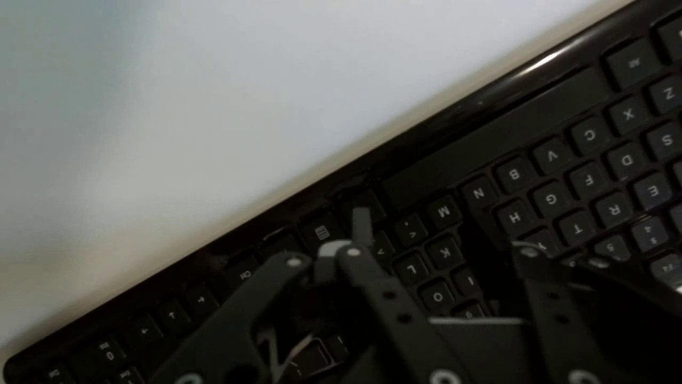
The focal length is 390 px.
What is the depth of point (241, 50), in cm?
19.2
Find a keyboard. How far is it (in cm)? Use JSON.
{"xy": [541, 166], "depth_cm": 18.4}
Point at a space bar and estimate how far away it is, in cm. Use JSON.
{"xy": [581, 91], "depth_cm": 17.9}
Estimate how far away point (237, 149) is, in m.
0.203
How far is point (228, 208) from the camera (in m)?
0.210
